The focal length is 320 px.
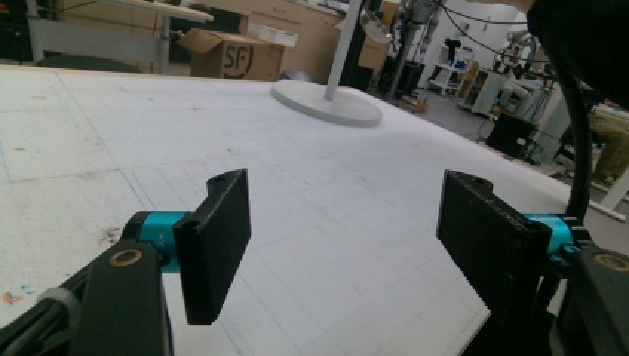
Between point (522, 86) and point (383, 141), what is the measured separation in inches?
166.52

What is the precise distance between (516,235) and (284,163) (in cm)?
28.1

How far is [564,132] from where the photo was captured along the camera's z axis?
3035 millimetres

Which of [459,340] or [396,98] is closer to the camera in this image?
[459,340]

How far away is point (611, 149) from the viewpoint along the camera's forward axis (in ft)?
10.006

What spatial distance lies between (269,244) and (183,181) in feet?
0.317

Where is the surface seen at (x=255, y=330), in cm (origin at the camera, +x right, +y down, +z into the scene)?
(-3.0, 7.8, 16.5)

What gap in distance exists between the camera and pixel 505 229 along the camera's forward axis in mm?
77

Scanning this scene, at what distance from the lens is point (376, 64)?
9.857 ft

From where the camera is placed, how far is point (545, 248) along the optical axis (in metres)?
0.071

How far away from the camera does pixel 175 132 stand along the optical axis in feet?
1.123

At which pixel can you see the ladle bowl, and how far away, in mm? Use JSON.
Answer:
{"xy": [376, 27], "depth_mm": 527}

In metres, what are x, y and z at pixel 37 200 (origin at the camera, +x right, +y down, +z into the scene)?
(-0.178, 0.015, 0.205)

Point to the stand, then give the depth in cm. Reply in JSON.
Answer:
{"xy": [327, 104], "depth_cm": 56.2}

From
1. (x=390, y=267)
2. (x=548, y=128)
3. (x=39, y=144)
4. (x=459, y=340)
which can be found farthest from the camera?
(x=548, y=128)

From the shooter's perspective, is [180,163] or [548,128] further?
[548,128]

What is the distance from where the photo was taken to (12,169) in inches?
8.87

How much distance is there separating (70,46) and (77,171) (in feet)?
6.289

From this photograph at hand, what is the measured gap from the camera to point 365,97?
0.764 meters
